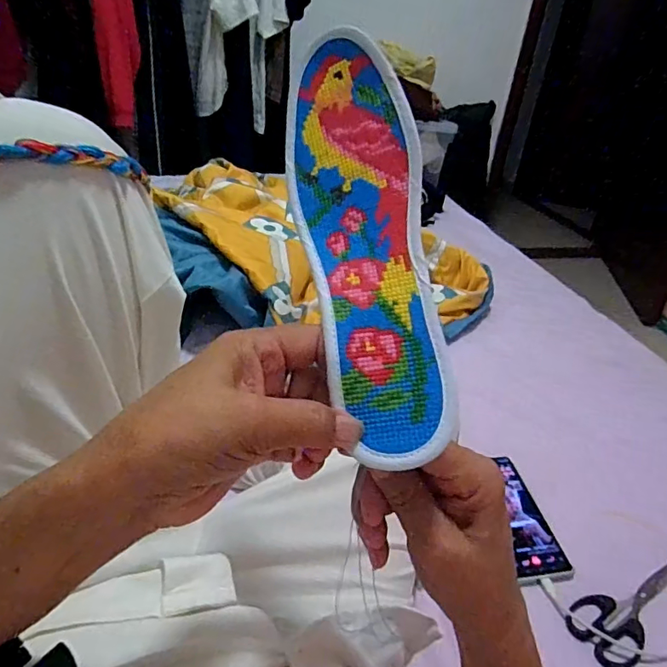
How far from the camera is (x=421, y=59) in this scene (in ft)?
6.41

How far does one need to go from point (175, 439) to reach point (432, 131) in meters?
2.00

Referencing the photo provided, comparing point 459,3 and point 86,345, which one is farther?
point 459,3

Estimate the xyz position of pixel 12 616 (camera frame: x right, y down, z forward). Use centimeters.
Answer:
(-13.0, 11.5, 20.9)

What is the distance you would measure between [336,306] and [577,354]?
804 millimetres

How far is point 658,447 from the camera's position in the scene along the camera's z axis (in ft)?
2.45

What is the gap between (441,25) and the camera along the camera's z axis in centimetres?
223.3

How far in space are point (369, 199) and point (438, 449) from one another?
0.450 ft

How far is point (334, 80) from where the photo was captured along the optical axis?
0.29 meters

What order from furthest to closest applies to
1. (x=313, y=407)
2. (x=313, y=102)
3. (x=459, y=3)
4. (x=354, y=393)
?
(x=459, y=3)
(x=313, y=102)
(x=354, y=393)
(x=313, y=407)

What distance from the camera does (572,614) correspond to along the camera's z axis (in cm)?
51.4

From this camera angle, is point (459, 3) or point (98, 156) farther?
point (459, 3)

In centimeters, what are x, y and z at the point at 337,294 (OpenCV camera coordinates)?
(0.2, -2.0, 26.0)

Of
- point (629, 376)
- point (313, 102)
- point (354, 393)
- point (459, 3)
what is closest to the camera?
point (354, 393)

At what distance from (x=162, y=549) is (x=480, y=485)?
0.783 feet

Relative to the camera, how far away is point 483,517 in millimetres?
249

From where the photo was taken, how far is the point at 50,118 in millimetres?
320

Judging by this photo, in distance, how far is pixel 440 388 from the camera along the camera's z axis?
238 mm

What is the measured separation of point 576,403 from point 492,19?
2004 millimetres

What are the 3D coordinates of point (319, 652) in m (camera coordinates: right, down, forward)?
(-0.009, 0.194, 0.312)

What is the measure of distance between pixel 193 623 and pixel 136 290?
211 mm

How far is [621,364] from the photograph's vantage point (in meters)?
0.89

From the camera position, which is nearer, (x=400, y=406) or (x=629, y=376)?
(x=400, y=406)
